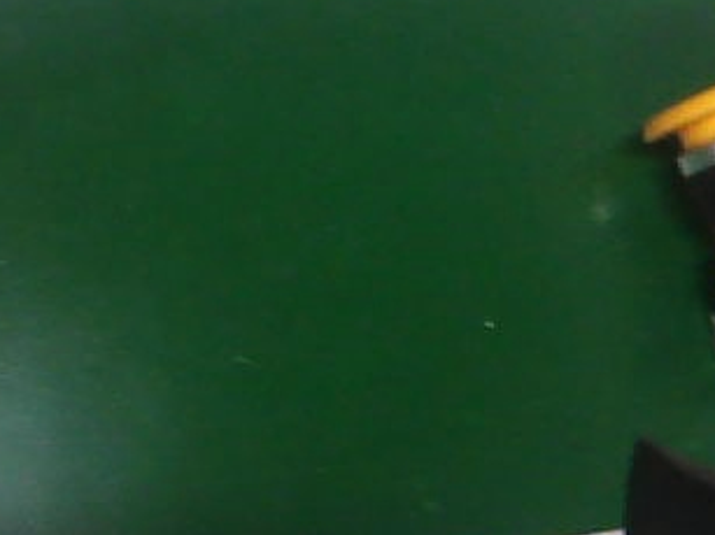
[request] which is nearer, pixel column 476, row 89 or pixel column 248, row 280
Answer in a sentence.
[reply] In the comparison between pixel column 476, row 89 and pixel column 248, row 280, the closer to the camera is pixel column 248, row 280.
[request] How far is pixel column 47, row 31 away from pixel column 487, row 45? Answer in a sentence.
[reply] The actual distance between pixel column 47, row 31 and pixel column 487, row 45 is close to 120 millimetres.
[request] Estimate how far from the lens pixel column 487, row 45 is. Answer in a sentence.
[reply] Pixel column 487, row 45 is at a depth of 320 millimetres.
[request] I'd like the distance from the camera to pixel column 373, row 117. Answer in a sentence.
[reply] Measured from the camera, pixel column 373, row 117 is 300 millimetres away.
